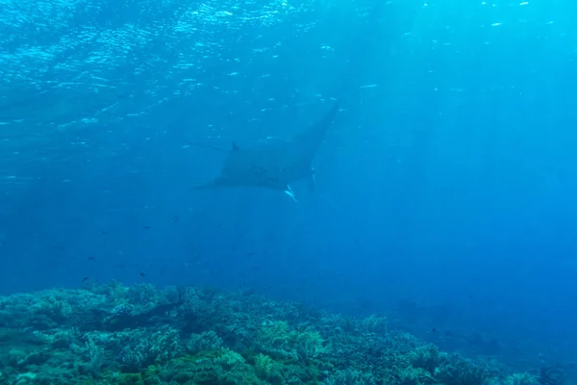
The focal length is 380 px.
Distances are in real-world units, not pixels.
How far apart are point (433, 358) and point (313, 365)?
2.66 m

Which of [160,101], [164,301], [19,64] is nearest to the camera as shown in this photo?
[164,301]

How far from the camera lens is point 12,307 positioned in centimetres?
1164

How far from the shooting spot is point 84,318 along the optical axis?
34.1 feet

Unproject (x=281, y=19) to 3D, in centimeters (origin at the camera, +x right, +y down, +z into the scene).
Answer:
(-36, -861, 1897)

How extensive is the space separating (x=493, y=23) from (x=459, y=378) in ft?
65.1

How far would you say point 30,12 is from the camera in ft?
50.1

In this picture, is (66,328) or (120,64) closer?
(66,328)

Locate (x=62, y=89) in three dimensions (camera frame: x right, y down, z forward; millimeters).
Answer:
(-12337, -5655, 20797)

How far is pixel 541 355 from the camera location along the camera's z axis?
20.9 meters

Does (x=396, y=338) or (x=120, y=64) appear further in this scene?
(x=120, y=64)

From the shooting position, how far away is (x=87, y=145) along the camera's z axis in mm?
28547

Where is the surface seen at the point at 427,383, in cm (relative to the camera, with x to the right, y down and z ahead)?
(260, 357, 712)

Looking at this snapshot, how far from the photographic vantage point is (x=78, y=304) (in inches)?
493

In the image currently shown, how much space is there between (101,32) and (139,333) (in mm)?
14510

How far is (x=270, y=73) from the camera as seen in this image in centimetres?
2367

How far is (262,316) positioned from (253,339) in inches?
155

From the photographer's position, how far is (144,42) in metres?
18.8

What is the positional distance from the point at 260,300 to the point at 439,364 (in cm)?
966

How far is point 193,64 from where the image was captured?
69.9ft

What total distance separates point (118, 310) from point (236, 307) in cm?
403

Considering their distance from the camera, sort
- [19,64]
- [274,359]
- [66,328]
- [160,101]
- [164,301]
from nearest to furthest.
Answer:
[274,359]
[66,328]
[164,301]
[19,64]
[160,101]

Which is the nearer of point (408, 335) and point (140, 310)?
point (140, 310)
